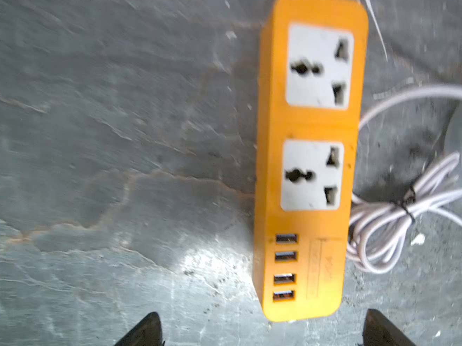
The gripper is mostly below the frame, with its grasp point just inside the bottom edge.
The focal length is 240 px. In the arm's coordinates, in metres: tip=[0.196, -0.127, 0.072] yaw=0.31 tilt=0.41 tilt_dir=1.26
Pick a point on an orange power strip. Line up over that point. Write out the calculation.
Orange power strip: at (316, 29)
Where the gripper would land: (239, 262)
Offset right in the image ≈ 0.034 m
Offset up in the image ≈ 0.122 m
Image right, in the arm's axes = (cos(yaw), sin(yaw)) = (cos(0.31), sin(0.31)) = (0.952, 0.305)
Image up, in the arm's axes = (-sin(yaw), cos(yaw)) = (-0.305, 0.952)
Move = offset right × image right + offset up × image up = 0.034 × (0.952, 0.305) + 0.122 × (-0.305, 0.952) = (-0.005, 0.127) m
Goal = tip + move = (0.196, -0.127) + (-0.005, 0.127) = (0.191, 0.000) m
Length of the move = √((-0.005)² + 0.127²) = 0.127 m
Lined up to begin with (within 0.02 m)? 0.127 ≥ 0.02, so no
